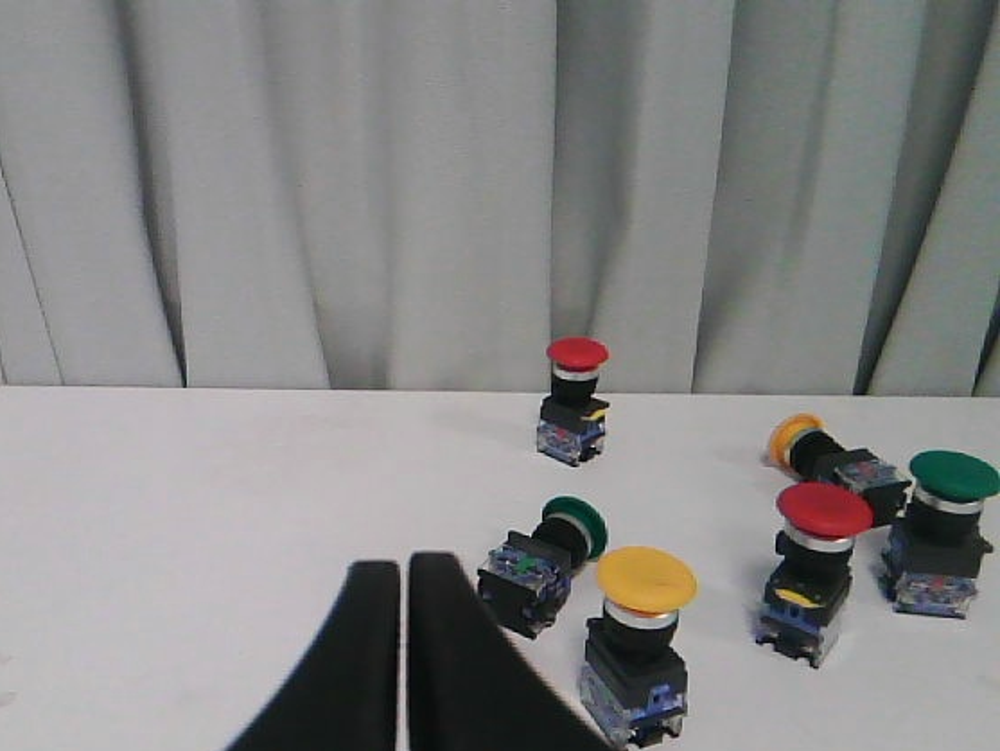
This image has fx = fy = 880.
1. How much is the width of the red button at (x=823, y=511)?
About 1.5 in.
